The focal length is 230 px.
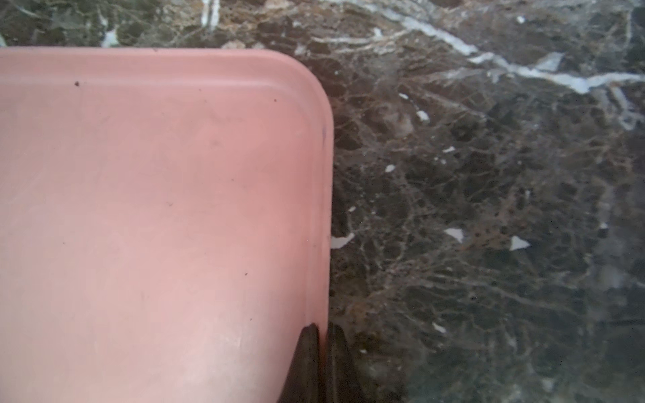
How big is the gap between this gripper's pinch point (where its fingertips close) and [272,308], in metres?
0.023

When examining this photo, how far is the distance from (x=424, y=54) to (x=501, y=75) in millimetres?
38

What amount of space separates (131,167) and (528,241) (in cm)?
18.8

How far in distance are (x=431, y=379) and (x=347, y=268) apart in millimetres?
57

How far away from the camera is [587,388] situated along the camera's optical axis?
96 millimetres

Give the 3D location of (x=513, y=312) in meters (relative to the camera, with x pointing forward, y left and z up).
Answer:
(0.100, -0.086, -0.043)

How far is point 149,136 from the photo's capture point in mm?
110

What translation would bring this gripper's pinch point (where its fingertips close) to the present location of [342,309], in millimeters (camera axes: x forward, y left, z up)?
(9, -11, 8)

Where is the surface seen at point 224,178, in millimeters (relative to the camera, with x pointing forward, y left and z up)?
(108, 45, 13)

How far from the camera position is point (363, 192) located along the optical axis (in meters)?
0.107

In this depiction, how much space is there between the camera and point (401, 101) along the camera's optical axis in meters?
0.111

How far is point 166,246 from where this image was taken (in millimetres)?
105

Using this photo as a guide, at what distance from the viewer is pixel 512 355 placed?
0.324ft

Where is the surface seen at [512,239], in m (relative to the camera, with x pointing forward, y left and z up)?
(0.102, -0.087, -0.013)

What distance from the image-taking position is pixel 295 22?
4.59 inches

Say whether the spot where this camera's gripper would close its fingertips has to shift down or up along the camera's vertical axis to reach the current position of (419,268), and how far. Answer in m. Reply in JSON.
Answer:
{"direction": "up", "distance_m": 0.025}

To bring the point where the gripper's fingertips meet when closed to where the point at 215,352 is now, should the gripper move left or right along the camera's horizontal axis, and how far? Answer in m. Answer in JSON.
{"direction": "left", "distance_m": 0.045}

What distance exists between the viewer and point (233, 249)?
0.105 meters

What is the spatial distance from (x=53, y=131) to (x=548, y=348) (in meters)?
0.249

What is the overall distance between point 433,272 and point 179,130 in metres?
0.136

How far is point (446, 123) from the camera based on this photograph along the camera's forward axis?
109 mm

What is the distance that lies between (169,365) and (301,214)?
0.086 m
